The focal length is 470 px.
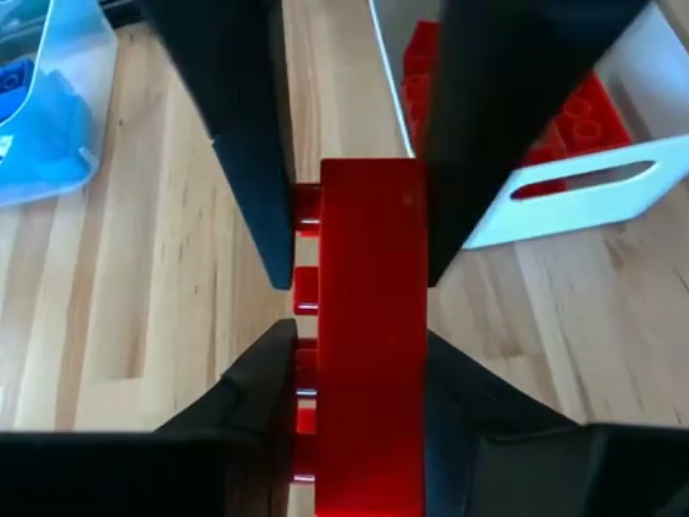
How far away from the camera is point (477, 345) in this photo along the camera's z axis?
9.33 inches

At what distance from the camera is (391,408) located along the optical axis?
0.265 ft

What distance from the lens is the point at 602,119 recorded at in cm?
25.5

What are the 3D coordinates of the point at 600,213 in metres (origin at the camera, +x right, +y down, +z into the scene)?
(0.125, -0.022, 0.238)

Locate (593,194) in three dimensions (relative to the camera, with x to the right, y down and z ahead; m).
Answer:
(0.111, -0.029, 0.218)

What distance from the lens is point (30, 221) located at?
0.330 metres

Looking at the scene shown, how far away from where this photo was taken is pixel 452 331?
9.53 inches

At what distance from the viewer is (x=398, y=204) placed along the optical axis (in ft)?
0.281

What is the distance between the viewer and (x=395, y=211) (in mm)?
85

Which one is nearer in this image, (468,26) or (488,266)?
(468,26)

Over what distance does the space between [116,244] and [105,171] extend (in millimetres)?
69

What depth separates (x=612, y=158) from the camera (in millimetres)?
188

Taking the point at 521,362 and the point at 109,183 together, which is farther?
the point at 109,183

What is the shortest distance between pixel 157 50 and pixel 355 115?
199mm

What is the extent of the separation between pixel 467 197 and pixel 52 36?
0.354 m

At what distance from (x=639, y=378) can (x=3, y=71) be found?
0.458 metres

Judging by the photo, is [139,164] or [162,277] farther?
[139,164]

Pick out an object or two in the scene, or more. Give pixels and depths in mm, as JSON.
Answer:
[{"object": "red block", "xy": [369, 345], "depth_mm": 82}]
